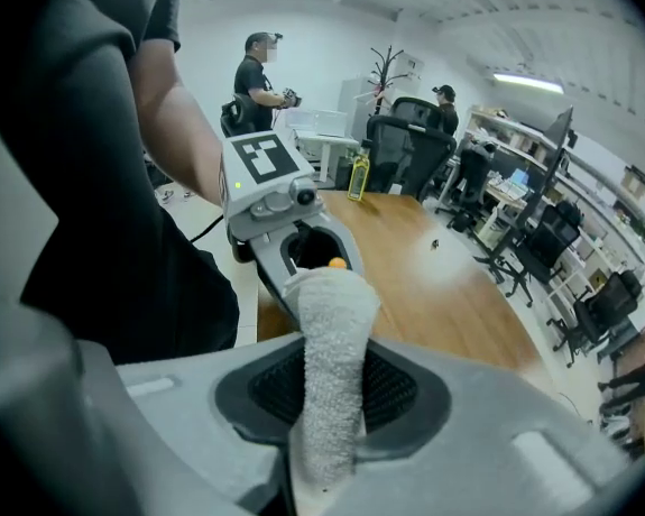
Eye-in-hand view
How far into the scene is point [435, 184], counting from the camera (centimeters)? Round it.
The depth is 256 cm.
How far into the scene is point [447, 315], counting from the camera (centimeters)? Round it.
The depth is 28 cm.
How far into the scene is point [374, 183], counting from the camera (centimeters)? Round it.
The depth is 106 cm.
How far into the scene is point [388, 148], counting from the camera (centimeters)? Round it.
The depth is 83 cm.
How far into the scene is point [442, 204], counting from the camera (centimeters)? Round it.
The depth is 233 cm.
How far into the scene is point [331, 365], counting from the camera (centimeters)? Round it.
The depth is 9 cm.
